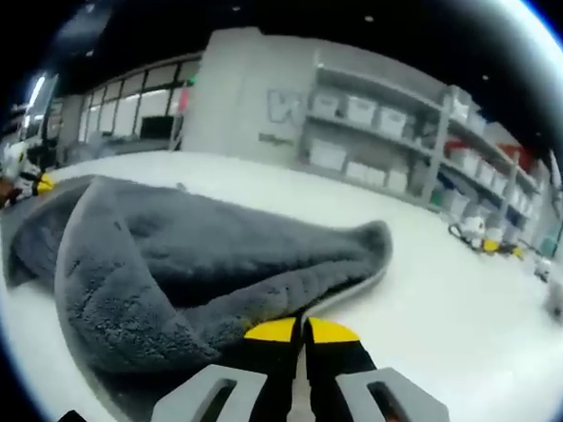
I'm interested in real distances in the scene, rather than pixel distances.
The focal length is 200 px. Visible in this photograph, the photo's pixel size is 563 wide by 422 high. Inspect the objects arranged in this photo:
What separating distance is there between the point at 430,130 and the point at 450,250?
267.6cm

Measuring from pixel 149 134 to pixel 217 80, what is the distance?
71.71 inches

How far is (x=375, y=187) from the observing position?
2115 mm

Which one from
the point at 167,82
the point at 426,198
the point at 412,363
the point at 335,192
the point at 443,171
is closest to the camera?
the point at 412,363

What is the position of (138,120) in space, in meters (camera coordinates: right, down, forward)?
(-3.141, -2.030, 3.291)

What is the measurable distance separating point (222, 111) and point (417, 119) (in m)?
2.658

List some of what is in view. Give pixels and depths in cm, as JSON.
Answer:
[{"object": "table", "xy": [455, 304], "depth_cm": 16.8}]

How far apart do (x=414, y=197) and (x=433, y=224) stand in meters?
1.635

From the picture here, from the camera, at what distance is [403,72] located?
1.976 meters

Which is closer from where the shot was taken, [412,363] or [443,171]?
[412,363]

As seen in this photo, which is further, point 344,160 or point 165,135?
point 165,135

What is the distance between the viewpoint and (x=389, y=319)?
0.495ft

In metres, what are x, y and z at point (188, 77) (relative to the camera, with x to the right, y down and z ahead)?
(-1.828, -2.584, 2.975)

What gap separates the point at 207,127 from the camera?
2.550 m

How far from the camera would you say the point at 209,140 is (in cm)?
261.5

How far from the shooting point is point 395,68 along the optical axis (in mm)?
1983

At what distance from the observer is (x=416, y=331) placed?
0.133 meters

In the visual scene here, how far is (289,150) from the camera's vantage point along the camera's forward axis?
8.527ft
